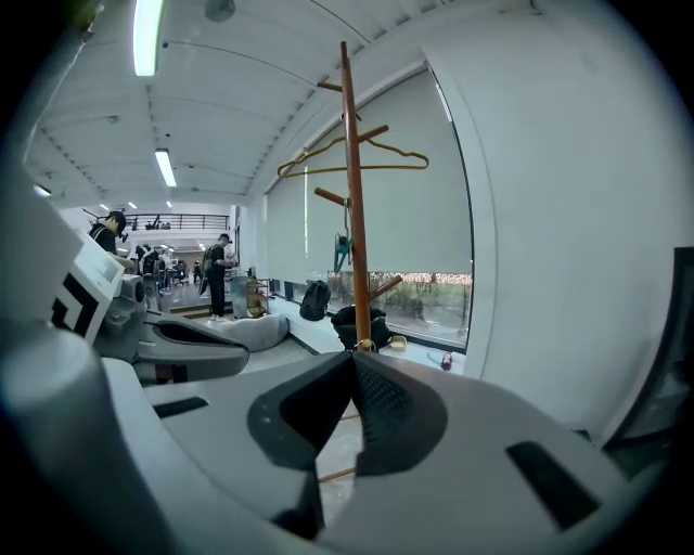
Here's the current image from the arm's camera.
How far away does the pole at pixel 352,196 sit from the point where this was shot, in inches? It's about 13.6 in away.
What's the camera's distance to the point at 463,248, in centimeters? The depth is 79.3 cm.
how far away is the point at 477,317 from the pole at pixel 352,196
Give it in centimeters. Roughly 72.2 cm.
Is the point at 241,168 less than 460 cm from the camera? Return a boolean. true
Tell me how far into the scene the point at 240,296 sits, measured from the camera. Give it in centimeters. I'd estimate 297.0 cm.
